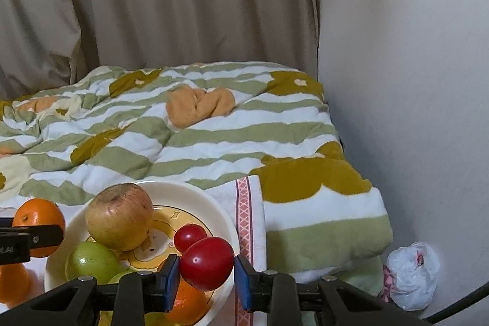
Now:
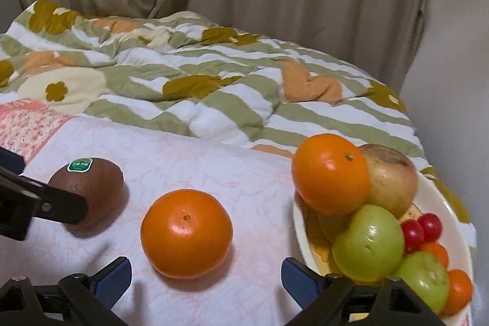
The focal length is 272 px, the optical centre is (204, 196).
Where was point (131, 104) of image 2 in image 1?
[50, 177]
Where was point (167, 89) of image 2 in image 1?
[74, 156]
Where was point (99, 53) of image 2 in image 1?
[27, 136]
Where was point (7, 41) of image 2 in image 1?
out of view
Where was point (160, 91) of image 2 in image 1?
[69, 160]
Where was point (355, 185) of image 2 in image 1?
hidden
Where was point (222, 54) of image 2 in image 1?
[125, 102]
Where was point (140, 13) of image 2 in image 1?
[62, 81]
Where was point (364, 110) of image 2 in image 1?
[259, 108]
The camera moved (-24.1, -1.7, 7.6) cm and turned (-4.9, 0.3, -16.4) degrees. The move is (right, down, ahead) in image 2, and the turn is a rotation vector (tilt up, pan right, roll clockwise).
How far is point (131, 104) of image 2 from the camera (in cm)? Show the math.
Same point in image 1: (50, 177)
Lens distortion: too large to triangulate
Depth by eye ≈ 61.8 cm
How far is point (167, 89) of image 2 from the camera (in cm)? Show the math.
Same point in image 1: (74, 156)
Lens distortion: too large to triangulate
Depth by eye ≈ 64.5 cm
